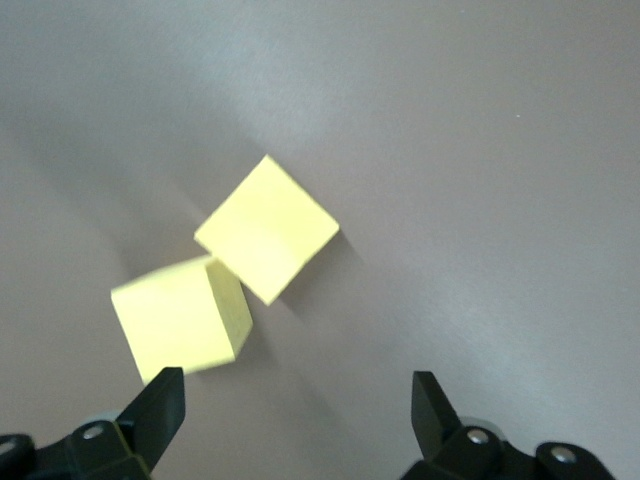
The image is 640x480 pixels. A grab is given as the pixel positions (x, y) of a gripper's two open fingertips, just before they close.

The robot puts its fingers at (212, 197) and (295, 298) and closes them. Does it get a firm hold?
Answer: Yes

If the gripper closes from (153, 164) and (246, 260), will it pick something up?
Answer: No

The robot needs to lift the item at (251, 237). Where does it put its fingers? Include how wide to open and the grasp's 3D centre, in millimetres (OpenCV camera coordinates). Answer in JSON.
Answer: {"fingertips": [[227, 185], [319, 269]], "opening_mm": 81, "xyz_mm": [-32, -11, 256]}

